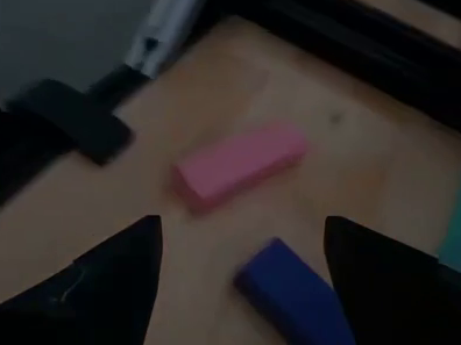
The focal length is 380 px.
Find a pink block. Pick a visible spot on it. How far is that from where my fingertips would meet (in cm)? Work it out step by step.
Where the fingertips would meet: at (245, 232), depth ≈ 10.9 cm
Pink block: at (231, 165), depth ≈ 18.5 cm
Ahead = object depth − fingertip depth = 18.5 − 10.9 = 7.6 cm
Right of the fingertips ≈ 0.0 cm
Down from the fingertips ≈ -2.0 cm
Total distance = √(ahead² + right² + down²) = √(7.6² + 0.0² + (-2.0)²) = 7.9 cm
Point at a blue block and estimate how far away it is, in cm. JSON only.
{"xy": [288, 292], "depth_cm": 15.0}
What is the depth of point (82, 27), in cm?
24.7
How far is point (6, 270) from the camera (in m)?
0.146
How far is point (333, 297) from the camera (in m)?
0.151
